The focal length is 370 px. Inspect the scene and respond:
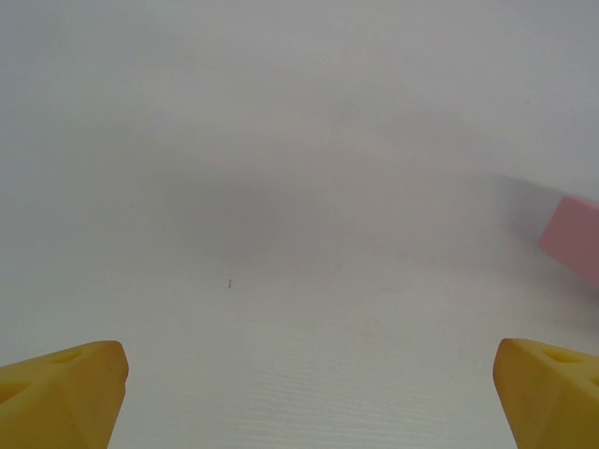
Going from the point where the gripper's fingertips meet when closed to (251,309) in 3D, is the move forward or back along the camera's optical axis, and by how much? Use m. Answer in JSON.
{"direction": "forward", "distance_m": 0.157}

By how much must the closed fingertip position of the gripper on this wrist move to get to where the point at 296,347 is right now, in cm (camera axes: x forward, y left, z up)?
(15.4, 0.2, -4.8)

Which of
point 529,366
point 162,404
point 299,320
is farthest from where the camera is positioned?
point 299,320

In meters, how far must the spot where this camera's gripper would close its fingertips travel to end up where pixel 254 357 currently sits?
0.159

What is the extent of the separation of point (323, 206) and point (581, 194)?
0.833ft

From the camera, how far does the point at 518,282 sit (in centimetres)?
29.6

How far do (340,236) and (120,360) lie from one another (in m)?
0.206

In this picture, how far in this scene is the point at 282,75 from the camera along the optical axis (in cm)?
32.3

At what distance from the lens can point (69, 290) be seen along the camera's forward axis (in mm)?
233

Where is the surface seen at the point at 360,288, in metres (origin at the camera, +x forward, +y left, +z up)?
(0.270, -0.047, -0.047)

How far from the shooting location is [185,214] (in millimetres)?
264

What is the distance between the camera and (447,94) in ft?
1.157

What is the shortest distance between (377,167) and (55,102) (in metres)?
0.256

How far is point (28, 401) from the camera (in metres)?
0.064

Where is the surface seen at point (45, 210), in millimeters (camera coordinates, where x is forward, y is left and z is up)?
(247, 171, 9)

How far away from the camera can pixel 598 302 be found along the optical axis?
11.93 inches

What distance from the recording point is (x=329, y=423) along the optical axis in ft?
0.769

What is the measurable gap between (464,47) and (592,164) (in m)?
0.173

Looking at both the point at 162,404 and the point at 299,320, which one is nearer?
the point at 162,404

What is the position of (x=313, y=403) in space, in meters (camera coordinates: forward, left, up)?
(0.237, -0.011, -0.116)

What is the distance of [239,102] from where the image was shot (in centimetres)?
30.5

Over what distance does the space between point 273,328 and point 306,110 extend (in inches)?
7.19

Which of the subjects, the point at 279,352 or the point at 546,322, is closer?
the point at 279,352

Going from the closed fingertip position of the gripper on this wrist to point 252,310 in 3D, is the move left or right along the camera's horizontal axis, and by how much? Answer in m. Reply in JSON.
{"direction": "left", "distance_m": 0.032}

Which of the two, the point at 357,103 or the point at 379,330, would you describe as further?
the point at 357,103

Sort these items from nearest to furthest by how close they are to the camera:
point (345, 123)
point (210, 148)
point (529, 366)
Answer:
point (529, 366)
point (210, 148)
point (345, 123)

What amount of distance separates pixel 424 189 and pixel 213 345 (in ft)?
0.682
